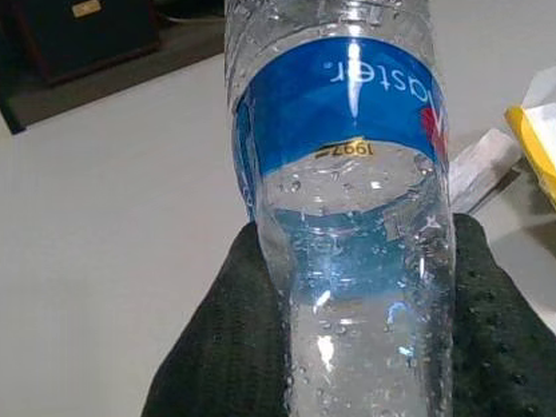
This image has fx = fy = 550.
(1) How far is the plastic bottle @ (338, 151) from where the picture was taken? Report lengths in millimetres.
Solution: Roughly 84 mm.
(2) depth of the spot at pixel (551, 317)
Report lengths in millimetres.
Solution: Roughly 237 mm.
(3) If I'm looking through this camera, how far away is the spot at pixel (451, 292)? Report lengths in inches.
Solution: Roughly 2.9 in.
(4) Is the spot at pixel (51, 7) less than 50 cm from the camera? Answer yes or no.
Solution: No.
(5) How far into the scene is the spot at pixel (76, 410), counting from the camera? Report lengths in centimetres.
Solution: Roughly 25.1 cm.
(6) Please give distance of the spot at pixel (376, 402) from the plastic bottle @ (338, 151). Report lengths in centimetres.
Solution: Roughly 3.7 cm.
